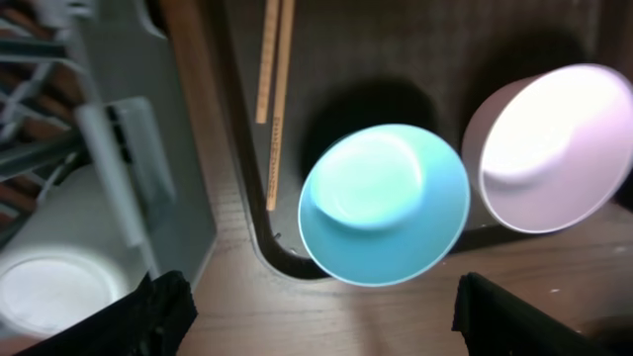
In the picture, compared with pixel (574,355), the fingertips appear higher.
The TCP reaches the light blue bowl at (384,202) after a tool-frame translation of 5 centimetres to the right, 6 centimetres down and 16 centimetres forward.
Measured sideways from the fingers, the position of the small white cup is 12 centimetres to the left.
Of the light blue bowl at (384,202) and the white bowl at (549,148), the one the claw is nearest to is the light blue bowl.
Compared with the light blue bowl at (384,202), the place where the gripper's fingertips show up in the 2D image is lower.
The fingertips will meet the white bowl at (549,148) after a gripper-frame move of 19 centimetres to the right, 2 centimetres down and 18 centimetres forward.
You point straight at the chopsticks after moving 3 centimetres to the left and 3 centimetres up.
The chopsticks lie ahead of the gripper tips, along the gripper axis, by 16 centimetres.
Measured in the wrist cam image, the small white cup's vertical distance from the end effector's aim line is 4 centimetres down.
